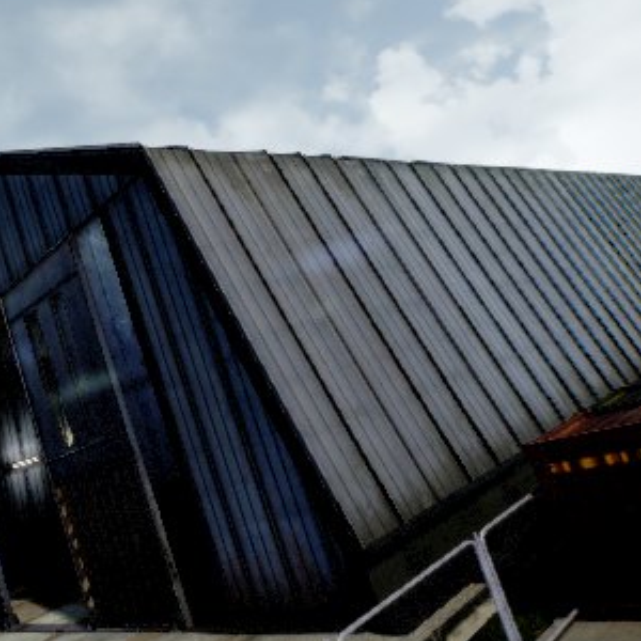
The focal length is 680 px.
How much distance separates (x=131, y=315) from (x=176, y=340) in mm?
1514

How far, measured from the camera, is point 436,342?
1874cm

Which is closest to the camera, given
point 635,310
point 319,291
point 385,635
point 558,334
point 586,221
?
point 385,635

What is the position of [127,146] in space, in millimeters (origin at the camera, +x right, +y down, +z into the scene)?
(-4478, -4005, 15208)

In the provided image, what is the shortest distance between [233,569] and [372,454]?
4256 millimetres

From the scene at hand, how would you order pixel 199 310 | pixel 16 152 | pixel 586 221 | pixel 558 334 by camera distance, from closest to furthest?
1. pixel 199 310
2. pixel 16 152
3. pixel 558 334
4. pixel 586 221

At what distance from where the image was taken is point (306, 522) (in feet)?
45.5

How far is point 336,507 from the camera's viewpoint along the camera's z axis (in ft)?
42.3

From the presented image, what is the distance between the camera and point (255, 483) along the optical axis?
1461 centimetres

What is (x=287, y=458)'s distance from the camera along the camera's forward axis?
14.0 meters

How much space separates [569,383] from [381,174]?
8606 millimetres

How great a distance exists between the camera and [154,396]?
16263 mm

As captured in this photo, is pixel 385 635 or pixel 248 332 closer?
pixel 385 635

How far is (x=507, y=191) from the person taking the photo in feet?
95.3

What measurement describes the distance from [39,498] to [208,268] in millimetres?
26906

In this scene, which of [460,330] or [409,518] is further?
[460,330]

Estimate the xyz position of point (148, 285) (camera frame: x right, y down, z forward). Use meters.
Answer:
(-4.16, -0.84, 15.92)

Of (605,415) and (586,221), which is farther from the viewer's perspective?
(586,221)

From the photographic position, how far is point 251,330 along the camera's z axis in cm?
1406

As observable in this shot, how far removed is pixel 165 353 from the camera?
52.0ft

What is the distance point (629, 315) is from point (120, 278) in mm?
21628

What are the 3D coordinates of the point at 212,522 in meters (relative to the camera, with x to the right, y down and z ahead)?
(-2.56, 4.68, 15.59)

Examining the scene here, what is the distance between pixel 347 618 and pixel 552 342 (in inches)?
513
